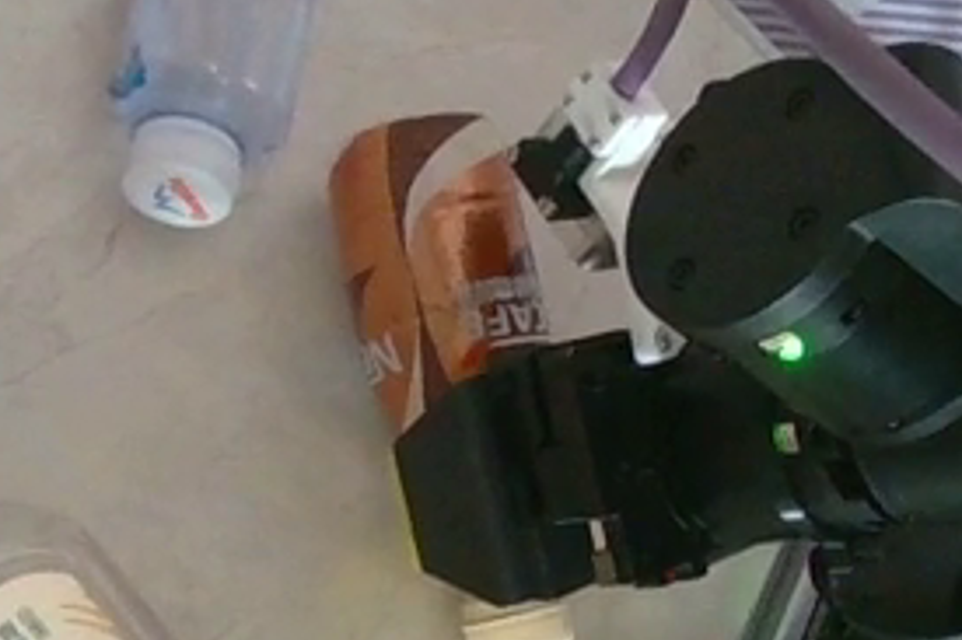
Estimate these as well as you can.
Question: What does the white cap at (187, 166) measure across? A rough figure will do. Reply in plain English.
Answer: Probably around 3 centimetres.

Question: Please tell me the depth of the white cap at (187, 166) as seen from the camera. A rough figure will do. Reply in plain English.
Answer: About 39 centimetres.

